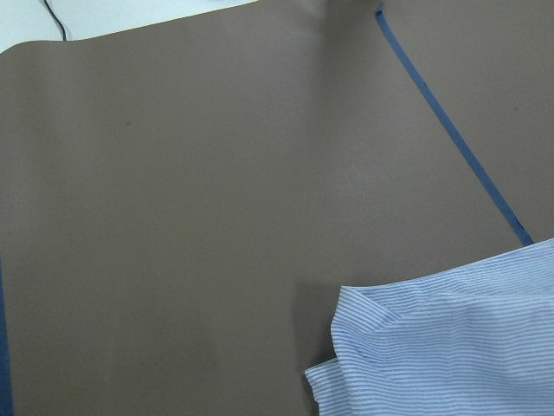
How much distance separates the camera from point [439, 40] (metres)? 0.420 metres
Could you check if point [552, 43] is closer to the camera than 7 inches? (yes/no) No
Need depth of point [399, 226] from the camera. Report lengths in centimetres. 32.8 centimetres
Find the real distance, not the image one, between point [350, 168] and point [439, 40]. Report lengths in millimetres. 190 millimetres
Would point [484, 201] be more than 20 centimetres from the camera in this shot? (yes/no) Yes
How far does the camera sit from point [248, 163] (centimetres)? 34.8 centimetres
